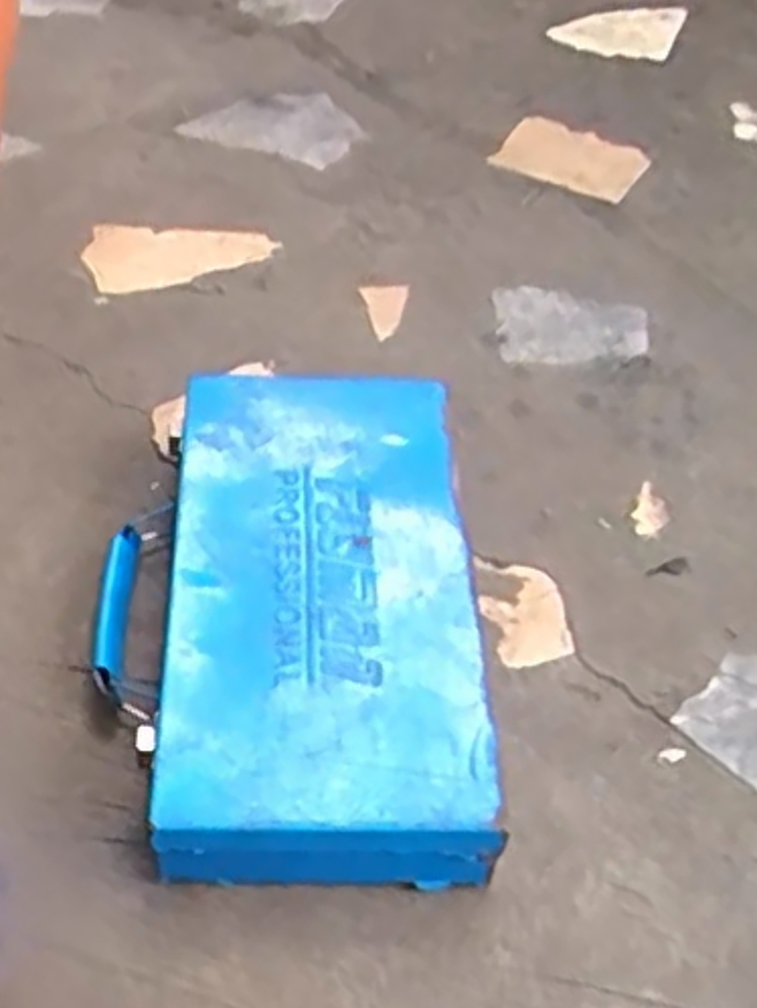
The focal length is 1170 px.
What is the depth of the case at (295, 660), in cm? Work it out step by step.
Endpoints: (295, 375), (295, 883)
Physical size ≈ 26.0 cm
Size in the image = 883 - 375 = 508 px
Depth = focal length * physical size / size in the image = 1170 * 26.0 / 508 = 59.9 cm
